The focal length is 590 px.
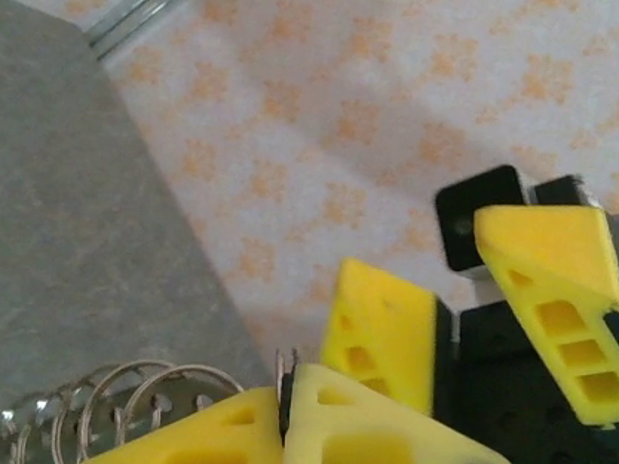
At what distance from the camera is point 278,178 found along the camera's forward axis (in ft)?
2.234

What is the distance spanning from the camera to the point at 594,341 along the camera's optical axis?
0.159 meters

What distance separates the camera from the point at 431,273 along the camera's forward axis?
25.22 inches

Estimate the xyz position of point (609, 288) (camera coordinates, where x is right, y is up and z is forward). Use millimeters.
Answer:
(73, -14, 148)

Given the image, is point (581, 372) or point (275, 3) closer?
point (581, 372)

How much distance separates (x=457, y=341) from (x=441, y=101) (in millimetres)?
435

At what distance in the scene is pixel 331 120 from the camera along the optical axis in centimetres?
65.8

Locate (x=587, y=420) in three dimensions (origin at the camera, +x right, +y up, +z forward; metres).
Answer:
(0.075, -0.051, 0.166)

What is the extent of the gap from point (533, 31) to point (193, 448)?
24.40 inches

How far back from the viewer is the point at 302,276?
2.236 feet

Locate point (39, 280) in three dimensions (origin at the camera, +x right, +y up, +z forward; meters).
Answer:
(-0.195, -0.035, 0.414)

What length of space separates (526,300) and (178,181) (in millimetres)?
607

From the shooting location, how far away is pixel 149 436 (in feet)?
0.244

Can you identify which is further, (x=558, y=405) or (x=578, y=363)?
(x=558, y=405)

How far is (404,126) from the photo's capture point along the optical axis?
25.08 inches

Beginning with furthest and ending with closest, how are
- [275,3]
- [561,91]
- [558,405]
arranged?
[275,3]
[561,91]
[558,405]

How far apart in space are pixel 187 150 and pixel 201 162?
0.077 feet

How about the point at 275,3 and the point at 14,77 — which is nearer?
the point at 14,77

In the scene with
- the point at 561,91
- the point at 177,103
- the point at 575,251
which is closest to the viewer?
the point at 575,251

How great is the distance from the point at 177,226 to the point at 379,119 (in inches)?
9.93

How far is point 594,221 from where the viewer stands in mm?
162

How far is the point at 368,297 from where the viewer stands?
0.635 ft

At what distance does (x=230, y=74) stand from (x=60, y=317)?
0.380 metres
